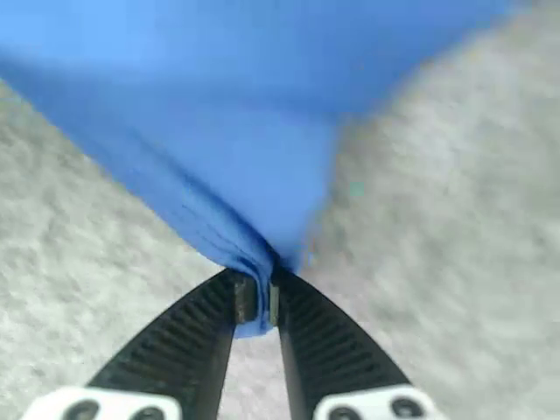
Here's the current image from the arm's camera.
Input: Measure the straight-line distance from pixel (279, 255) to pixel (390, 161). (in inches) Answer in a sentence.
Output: The Euclidean distance from pixel (279, 255) to pixel (390, 161) measures 1.8 inches.
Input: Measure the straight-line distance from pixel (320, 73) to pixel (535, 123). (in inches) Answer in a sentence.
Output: The Euclidean distance from pixel (320, 73) to pixel (535, 123) measures 2.3 inches.
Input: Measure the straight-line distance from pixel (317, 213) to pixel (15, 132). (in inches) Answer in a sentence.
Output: The Euclidean distance from pixel (317, 213) to pixel (15, 132) measures 3.6 inches.
